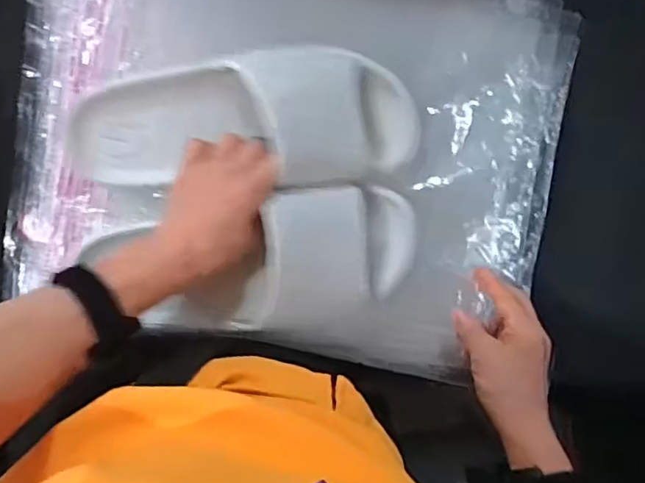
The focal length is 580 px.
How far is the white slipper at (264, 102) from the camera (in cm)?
45.9
